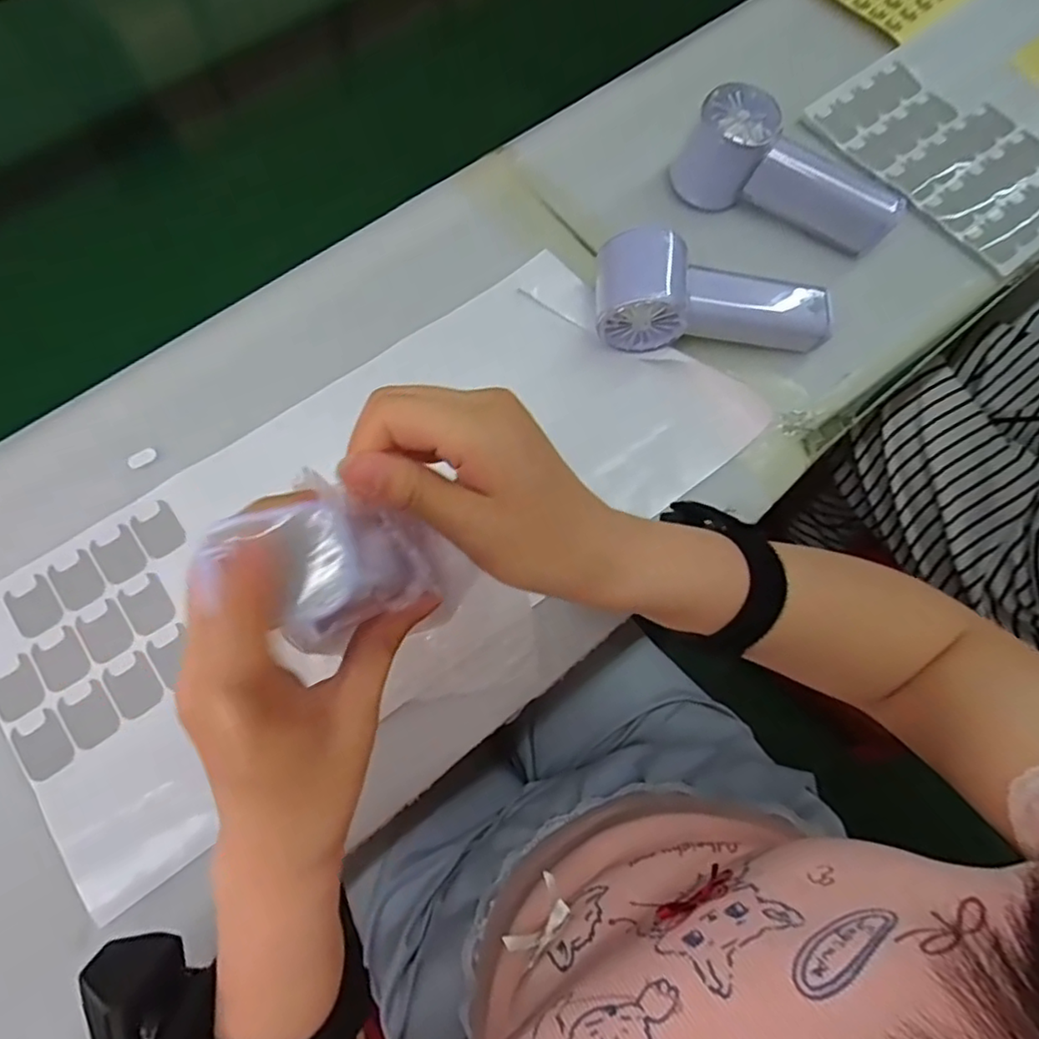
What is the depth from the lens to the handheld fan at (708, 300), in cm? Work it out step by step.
Edge pixels: (594, 294), (828, 294)
True size across the view ≈ 15.2 cm
Size in pixels = 828 - 594 = 234 px
Focal length ≈ 620 px
Distance from the camera = focal length × true size / size in pixels = 620 × 15.2 / 234 = 40.3 cm
